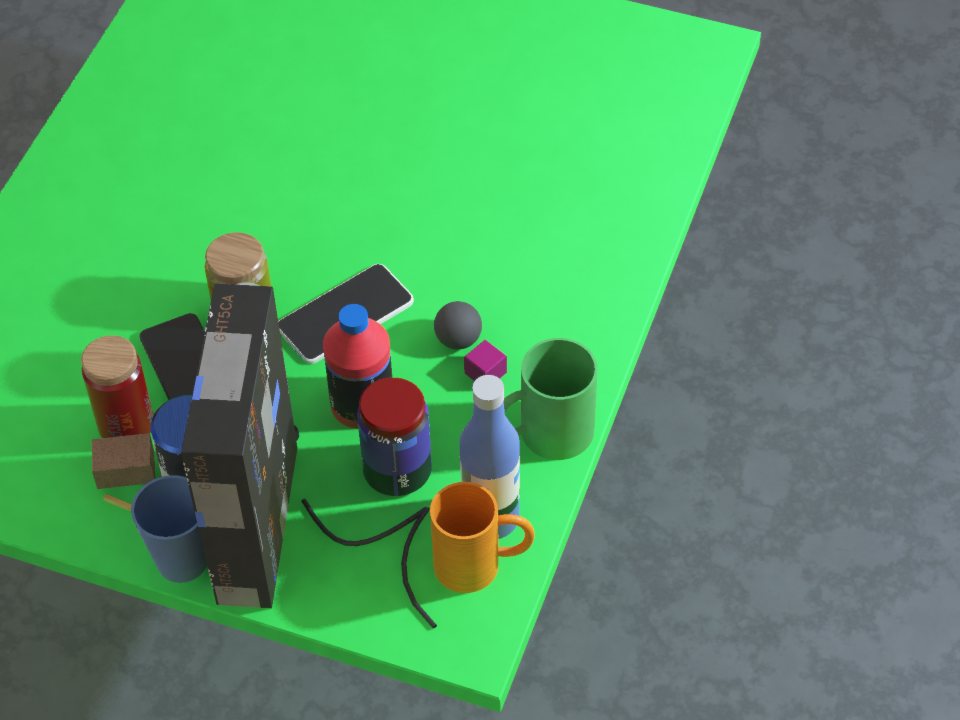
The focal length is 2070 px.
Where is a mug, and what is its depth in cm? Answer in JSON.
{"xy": [557, 416], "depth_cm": 215.5}
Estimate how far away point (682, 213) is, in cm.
242.3
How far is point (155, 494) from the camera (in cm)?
210.0
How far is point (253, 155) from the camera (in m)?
2.487
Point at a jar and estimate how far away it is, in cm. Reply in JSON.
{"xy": [116, 387], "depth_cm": 215.0}
